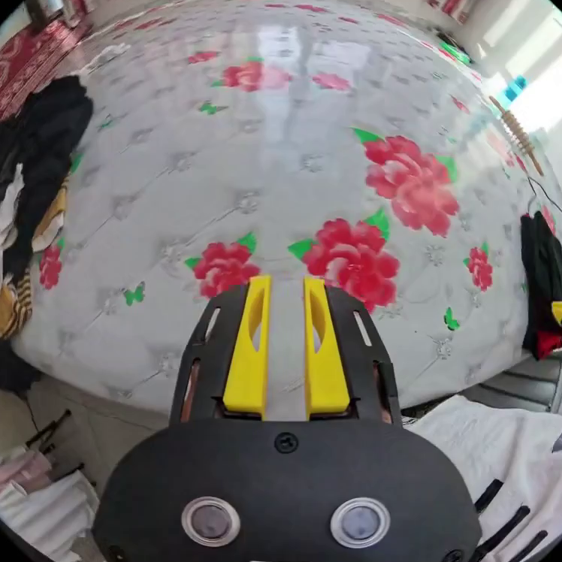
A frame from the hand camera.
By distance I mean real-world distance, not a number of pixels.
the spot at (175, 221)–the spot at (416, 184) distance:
37.4 cm
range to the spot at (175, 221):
25.3 cm
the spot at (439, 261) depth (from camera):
26.8 cm
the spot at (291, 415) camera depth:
23.4 cm
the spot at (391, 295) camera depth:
25.5 cm
